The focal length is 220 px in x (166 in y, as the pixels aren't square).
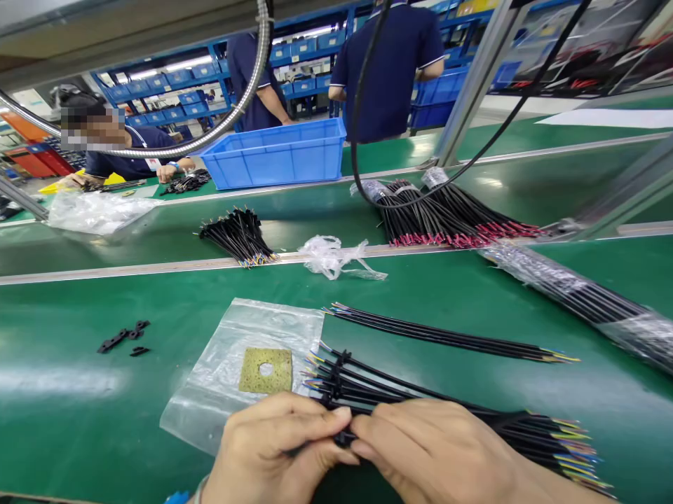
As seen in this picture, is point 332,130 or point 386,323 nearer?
point 386,323

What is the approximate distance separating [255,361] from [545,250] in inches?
21.30

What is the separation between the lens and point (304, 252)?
0.469 m

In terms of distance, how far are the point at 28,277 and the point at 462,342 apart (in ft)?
3.175

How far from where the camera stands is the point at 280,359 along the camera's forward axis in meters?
0.299

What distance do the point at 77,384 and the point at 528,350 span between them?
2.039 ft

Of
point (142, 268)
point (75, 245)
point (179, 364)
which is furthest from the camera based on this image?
point (75, 245)

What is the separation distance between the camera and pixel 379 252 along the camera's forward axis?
501 mm

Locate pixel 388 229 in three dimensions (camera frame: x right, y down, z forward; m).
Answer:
(0.105, -0.065, 0.549)

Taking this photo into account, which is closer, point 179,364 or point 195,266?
point 179,364

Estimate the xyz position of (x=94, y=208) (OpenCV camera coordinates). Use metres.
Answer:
(-0.798, -0.198, 0.525)

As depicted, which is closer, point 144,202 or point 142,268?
point 142,268

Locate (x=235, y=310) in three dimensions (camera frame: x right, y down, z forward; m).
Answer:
(-0.174, 0.138, 0.355)

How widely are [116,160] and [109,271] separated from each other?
3.369 ft

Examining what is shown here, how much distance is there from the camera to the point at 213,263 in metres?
0.439

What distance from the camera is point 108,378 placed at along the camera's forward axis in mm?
240

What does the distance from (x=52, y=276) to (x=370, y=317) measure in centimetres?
76.9

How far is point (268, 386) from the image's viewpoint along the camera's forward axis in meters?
0.269

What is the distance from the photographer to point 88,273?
15.24 inches

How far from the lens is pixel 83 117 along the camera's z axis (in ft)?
2.062

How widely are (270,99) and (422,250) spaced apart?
159.5cm

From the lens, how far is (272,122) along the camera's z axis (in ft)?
4.915

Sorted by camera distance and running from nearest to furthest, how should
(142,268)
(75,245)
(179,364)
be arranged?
1. (179,364)
2. (142,268)
3. (75,245)
